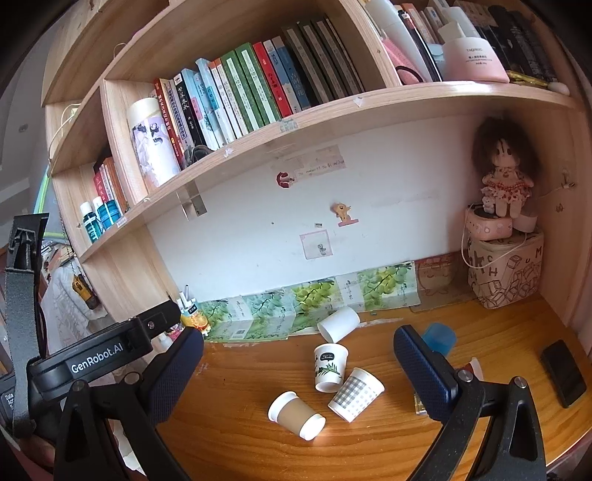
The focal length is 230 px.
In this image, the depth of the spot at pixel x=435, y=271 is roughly 54 cm.
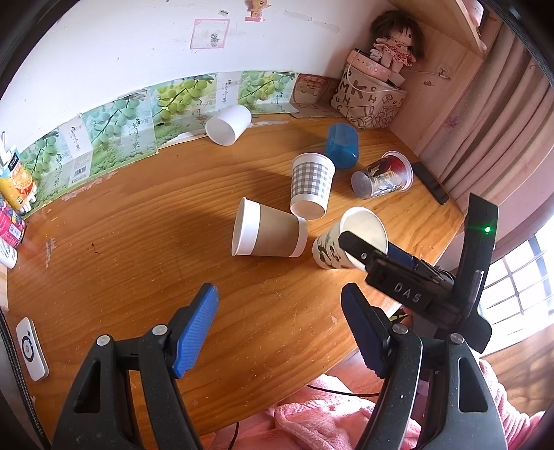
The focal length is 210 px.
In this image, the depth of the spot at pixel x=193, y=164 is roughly 34 cm.
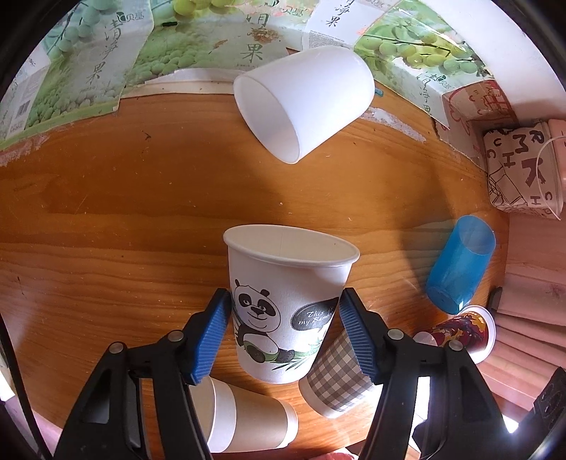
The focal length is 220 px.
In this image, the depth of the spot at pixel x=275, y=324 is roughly 9 cm.
